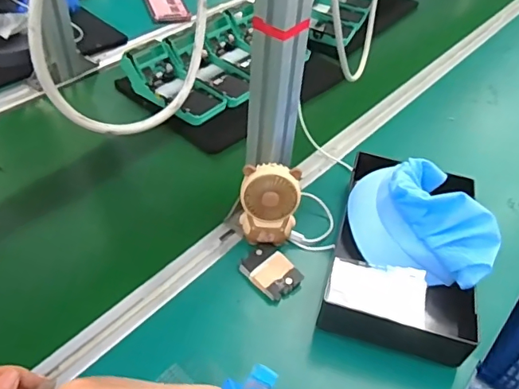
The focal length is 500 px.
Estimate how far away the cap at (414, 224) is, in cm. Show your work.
Opposite edges: (349, 225), (498, 225)
Real size ≈ 18.3 cm
Size in pixels = 498 - 349 = 149 px
Distance from the camera = focal length * real size / size in pixels = 500 * 18.3 / 149 = 61.4 cm
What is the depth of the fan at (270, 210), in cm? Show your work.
Opposite edges: (270, 163), (270, 245)
Real size ≈ 9.8 cm
Size in pixels = 245 - 163 = 82 px
Distance from the camera = focal length * real size / size in pixels = 500 * 9.8 / 82 = 59.8 cm
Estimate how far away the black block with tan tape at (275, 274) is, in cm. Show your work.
Opposite edges: (251, 250), (293, 292)
Real size ≈ 7.2 cm
Size in pixels = sqrt((293 - 251)^2 + (292 - 250)^2) = 59 px
Distance from the camera = focal length * real size / size in pixels = 500 * 7.2 / 59 = 61.0 cm
